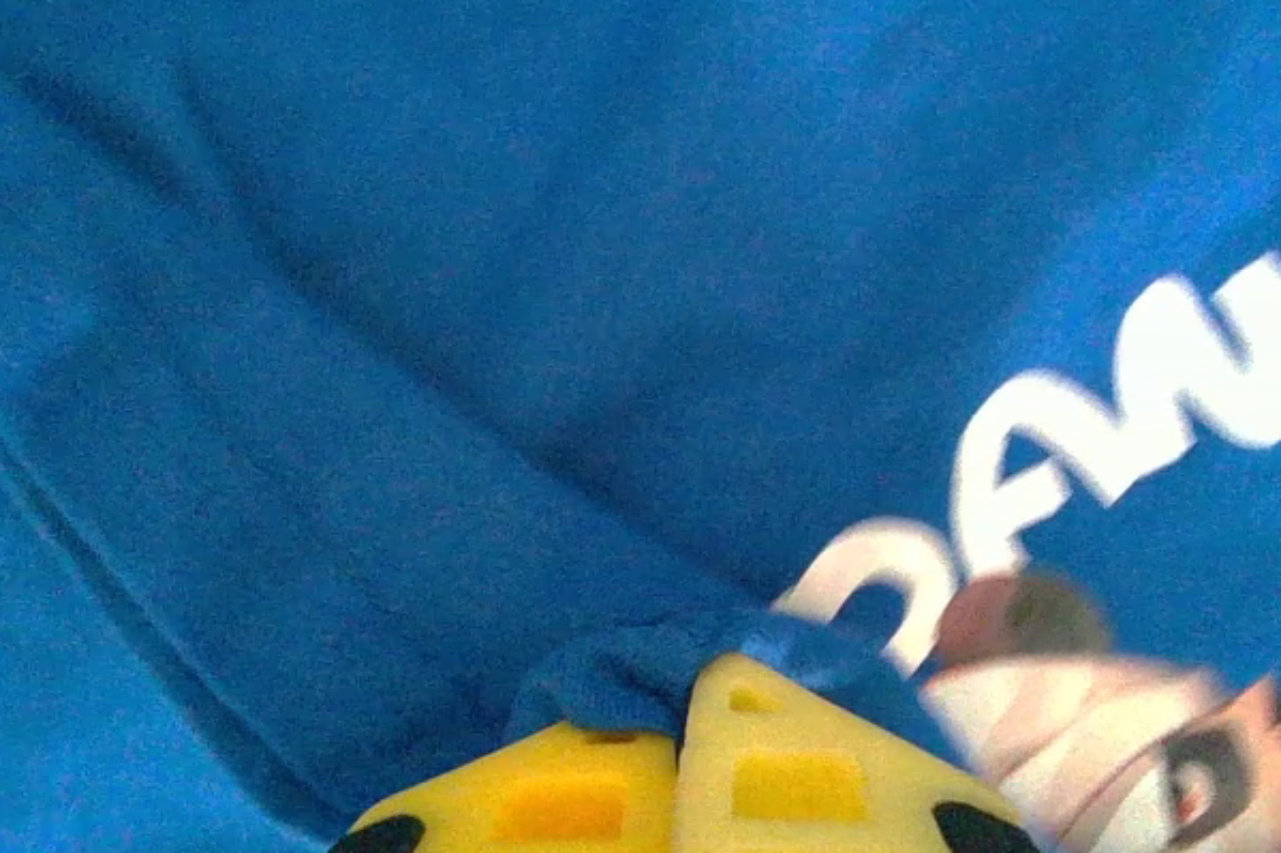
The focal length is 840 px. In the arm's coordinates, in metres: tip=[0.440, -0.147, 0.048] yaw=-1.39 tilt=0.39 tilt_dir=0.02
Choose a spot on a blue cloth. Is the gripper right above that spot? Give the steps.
Blue cloth: pixel (638, 659)
Going straight down, the gripper lands at: (672, 650)
Gap right in the picture ≈ -0.004 m
Gap up in the picture ≈ 0.006 m
Picture right, in the arm's axes = (cos(yaw), sin(yaw)) = (cos(-1.39), sin(-1.39)) = (0.180, -0.984)
Picture up, in the arm's axes = (-sin(yaw), cos(yaw)) = (0.984, 0.180)
Move = gap right * picture right + gap up * picture up = -0.004 * (0.180, -0.984) + 0.006 * (0.984, 0.180) = (0.005, 0.005) m
New position = tip + move = (0.440, -0.147) + (0.005, 0.005) = (0.445, -0.142) m
Distance to move = sqrt(0.005^2 + 0.005^2) = 0.007 m
Lined up (within 0.02 m)? 0.007 < 0.02, so yes
